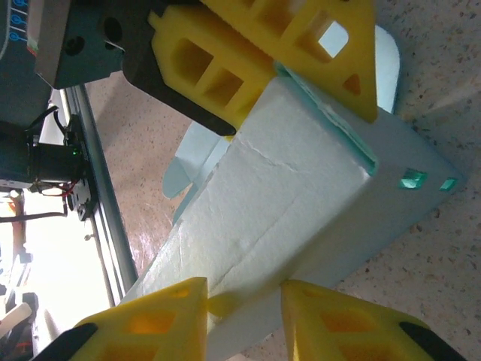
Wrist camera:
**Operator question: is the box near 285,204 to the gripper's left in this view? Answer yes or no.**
No.

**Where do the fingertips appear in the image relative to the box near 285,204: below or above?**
Below.

